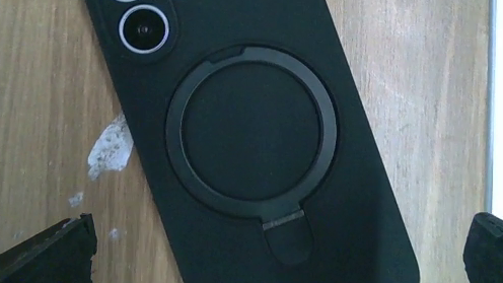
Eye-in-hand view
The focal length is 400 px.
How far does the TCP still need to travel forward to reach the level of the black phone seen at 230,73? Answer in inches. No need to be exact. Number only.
2
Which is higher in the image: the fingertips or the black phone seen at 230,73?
the black phone seen at 230,73
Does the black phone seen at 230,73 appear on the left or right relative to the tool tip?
left
